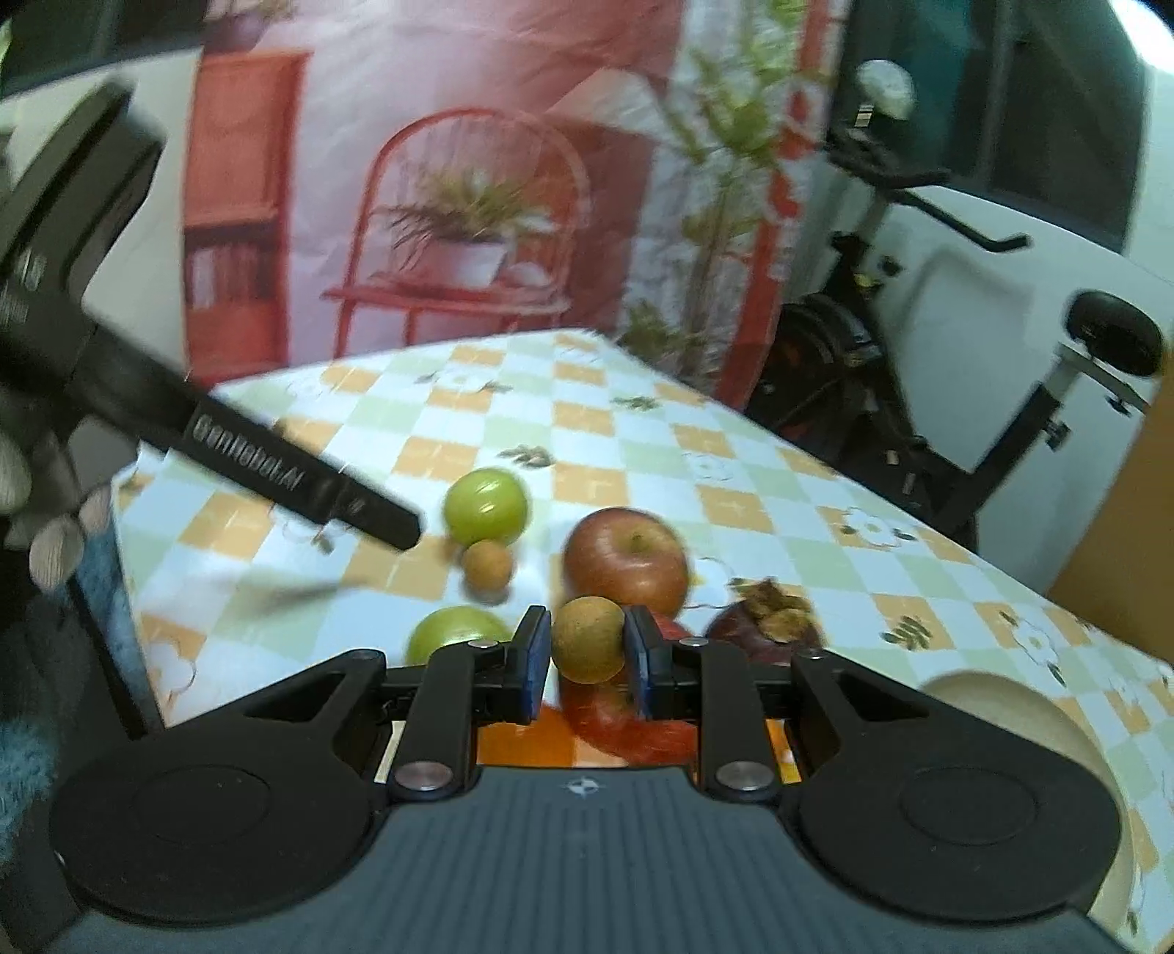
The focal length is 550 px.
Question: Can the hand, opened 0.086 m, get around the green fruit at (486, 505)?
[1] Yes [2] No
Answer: [1] Yes

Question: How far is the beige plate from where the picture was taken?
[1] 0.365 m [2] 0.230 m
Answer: [2] 0.230 m

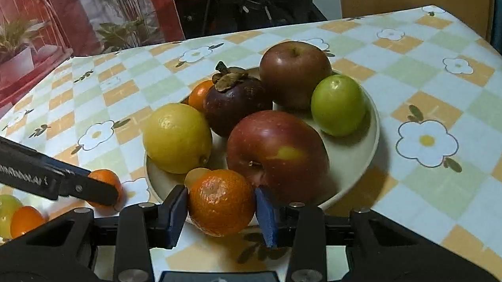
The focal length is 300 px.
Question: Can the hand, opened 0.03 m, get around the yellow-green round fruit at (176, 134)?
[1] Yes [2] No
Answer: [2] No

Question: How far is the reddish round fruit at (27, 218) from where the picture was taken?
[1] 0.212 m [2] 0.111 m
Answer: [1] 0.212 m

